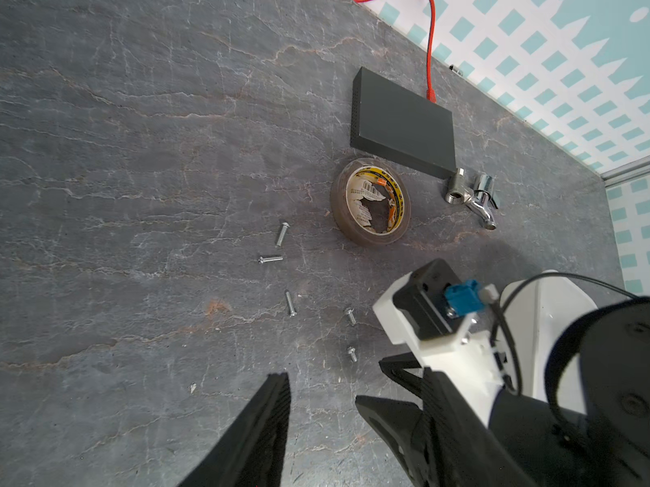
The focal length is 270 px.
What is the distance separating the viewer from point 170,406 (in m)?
0.220

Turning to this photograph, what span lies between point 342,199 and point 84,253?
0.717 ft

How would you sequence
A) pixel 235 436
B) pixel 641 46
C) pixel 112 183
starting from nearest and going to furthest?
1. pixel 235 436
2. pixel 112 183
3. pixel 641 46

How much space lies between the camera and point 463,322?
0.140m

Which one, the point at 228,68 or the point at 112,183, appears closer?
the point at 112,183

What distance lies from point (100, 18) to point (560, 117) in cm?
78.8

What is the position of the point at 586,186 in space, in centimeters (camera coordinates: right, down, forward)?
(61.6, -12.5, 57.4)

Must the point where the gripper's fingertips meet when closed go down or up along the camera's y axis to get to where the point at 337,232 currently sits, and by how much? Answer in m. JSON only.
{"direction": "up", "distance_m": 0.060}

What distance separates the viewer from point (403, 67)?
415mm

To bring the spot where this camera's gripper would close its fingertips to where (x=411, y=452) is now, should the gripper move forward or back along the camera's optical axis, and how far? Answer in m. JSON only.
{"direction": "forward", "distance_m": 0.076}

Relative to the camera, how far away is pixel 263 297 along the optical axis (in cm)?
26.1

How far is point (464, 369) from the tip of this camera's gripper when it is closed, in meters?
0.083

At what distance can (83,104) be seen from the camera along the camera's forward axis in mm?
245

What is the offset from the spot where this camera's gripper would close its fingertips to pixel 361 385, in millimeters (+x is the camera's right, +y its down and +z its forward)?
(28, 86, 179)

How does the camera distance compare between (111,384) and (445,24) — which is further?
(445,24)

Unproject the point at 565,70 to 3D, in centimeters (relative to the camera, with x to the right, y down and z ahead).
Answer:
(45.8, -30.7, 46.3)

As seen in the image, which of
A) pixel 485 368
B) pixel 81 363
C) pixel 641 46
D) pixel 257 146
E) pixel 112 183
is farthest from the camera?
pixel 641 46

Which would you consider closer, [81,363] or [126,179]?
[81,363]

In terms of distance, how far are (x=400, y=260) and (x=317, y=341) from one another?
0.442ft

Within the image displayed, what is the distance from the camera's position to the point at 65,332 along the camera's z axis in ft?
0.689

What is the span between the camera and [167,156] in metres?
0.260

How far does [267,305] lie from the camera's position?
0.261m

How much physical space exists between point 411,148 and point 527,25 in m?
0.329

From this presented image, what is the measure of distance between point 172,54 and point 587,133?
822mm

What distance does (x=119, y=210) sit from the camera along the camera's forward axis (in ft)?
0.780

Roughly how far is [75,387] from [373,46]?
0.482 m

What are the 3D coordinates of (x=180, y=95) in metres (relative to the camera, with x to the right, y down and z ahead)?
(-0.138, -0.135, 0.276)
